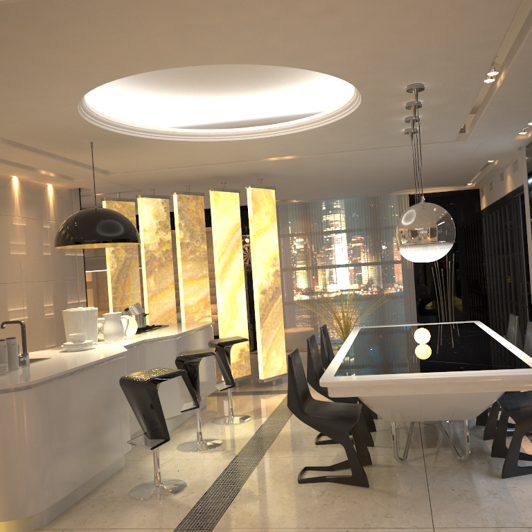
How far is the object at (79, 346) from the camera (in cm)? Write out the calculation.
Edge pixels: (61, 347), (94, 344)
True span ~ 26.2 cm
Span in pixels = sqrt((94 - 61)**2 + (347 - 344)**2) = 33 px
Focal length ~ 610 px
Depth = focal length * true span / span in pixels = 610 * 26.2 / 33 = 484.3 cm
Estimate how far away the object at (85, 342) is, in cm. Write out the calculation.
Edge pixels: (62, 343), (93, 342)
True span ~ 24.8 cm
Span in pixels = sqrt((93 - 62)**2 + (343 - 342)**2) = 31 px
Depth = focal length * true span / span in pixels = 610 * 24.8 / 31 = 488.0 cm
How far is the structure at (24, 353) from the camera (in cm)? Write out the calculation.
Edge pixels: (15, 319), (20, 365)
True span ~ 30.7 cm
Span in pixels = sqrt((20 - 15)**2 + (365 - 319)**2) = 46 px
Depth = focal length * true span / span in pixels = 610 * 30.7 / 46 = 407.1 cm
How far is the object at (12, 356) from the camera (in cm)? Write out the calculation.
Edge pixels: (11, 337), (14, 370)
True span ~ 21.7 cm
Span in pixels = sqrt((14 - 11)**2 + (370 - 337)**2) = 33 px
Depth = focal length * true span / span in pixels = 610 * 21.7 / 33 = 401.1 cm
